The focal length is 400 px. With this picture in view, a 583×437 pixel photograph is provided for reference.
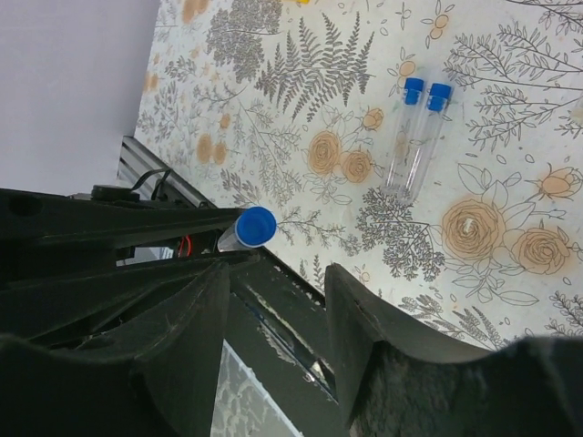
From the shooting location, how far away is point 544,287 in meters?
0.226

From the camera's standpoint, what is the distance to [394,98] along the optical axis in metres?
0.303

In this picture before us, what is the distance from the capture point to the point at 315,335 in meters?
0.351

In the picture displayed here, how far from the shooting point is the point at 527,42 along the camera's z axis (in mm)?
237

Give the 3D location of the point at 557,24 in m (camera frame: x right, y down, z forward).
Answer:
(0.150, -0.110, 0.226)

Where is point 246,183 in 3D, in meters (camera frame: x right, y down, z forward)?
(-0.051, -0.039, 0.443)

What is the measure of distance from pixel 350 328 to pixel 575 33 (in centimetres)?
22.7

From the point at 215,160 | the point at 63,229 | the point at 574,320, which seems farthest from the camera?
the point at 215,160

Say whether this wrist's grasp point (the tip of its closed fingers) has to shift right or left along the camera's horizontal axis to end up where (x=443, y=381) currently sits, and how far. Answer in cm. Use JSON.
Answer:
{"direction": "right", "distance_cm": 2.3}

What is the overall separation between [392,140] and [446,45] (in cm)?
7.3

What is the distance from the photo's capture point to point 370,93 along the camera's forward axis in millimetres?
320

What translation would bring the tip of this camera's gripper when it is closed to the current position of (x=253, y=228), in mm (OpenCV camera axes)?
(-7, -16, -14)

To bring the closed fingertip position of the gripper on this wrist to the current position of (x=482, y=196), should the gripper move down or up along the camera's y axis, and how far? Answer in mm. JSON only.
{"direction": "up", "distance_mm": 34}

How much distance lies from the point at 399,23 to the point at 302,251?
20.5 centimetres

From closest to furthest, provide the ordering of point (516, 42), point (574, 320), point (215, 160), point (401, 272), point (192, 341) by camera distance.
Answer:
point (192, 341)
point (574, 320)
point (516, 42)
point (401, 272)
point (215, 160)

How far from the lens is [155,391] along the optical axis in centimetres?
6.0

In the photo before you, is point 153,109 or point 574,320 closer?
point 574,320

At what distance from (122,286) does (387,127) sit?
236 millimetres

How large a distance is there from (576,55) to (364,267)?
0.188 m

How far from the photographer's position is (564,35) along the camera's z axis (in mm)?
223

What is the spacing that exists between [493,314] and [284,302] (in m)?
0.191

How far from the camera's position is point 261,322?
16.01 inches

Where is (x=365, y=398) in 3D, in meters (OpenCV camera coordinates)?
(0.015, 0.036, 0.078)

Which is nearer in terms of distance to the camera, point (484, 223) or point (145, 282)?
point (145, 282)

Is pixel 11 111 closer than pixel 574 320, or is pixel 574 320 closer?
pixel 574 320

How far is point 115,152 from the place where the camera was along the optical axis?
0.742 m

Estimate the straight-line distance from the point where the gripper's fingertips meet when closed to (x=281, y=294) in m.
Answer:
0.244
